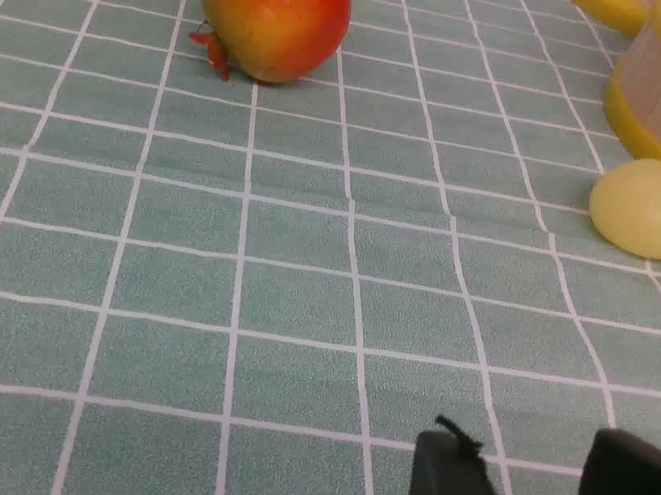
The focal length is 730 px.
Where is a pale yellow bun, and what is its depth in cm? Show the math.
Pixel: (653, 209)
Endpoints: (653, 158), (653, 259)
Apparent span = 259 - 158 = 101 px
True span: about 4.6 cm
Depth = focal length * true span / apparent span = 730 * 4.6 / 101 = 33.2 cm
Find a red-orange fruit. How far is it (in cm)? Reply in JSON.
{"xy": [277, 36], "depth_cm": 34.9}
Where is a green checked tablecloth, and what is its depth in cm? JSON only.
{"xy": [123, 324], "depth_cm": 25.4}
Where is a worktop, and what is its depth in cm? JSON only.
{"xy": [82, 324], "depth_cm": 25.1}
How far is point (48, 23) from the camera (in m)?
0.385
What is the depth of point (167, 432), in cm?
22.8
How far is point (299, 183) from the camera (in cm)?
33.2
